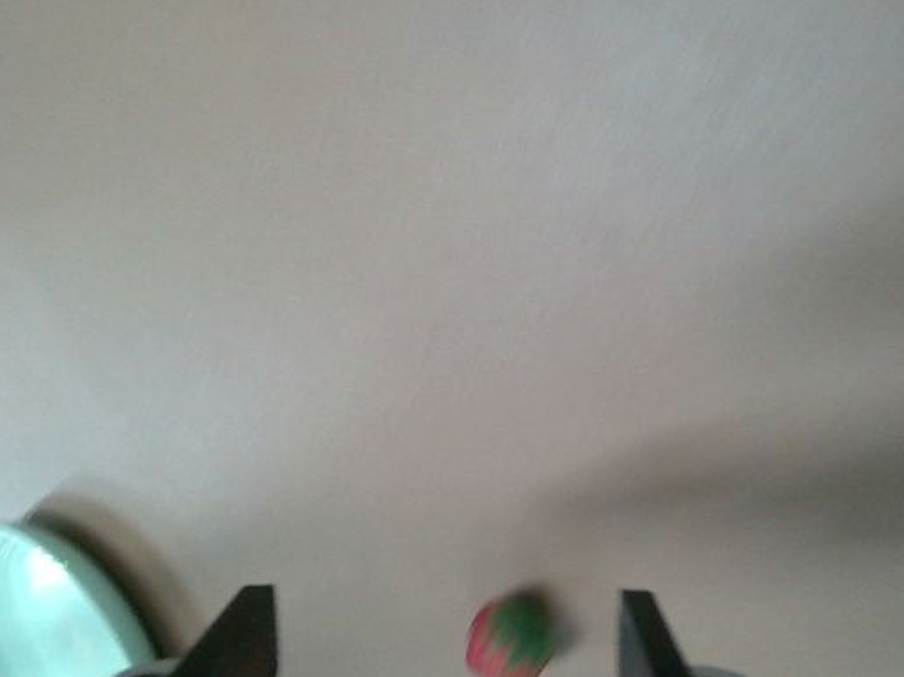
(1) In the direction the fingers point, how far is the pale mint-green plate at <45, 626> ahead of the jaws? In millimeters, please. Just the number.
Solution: 271
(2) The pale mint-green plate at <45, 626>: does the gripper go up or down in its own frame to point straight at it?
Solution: down
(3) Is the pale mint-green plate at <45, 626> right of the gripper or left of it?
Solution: left
